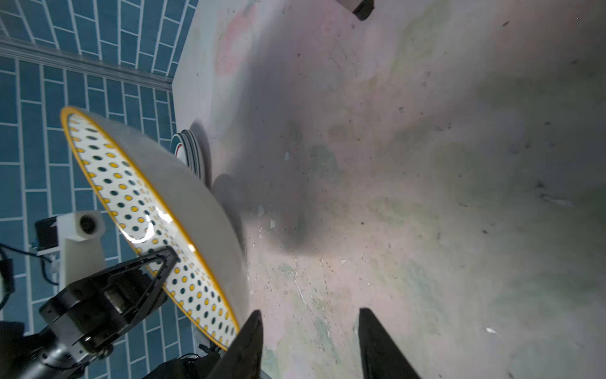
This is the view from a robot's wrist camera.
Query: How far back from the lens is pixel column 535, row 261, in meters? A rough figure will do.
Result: 0.11 m
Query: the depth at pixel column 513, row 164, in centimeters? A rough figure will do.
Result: 12 cm
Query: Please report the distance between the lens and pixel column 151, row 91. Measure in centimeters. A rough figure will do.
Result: 73 cm
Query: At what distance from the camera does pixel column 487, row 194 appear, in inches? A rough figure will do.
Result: 5 in
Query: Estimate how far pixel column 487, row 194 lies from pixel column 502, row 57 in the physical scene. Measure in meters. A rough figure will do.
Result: 0.07 m
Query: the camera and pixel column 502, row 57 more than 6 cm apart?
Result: yes
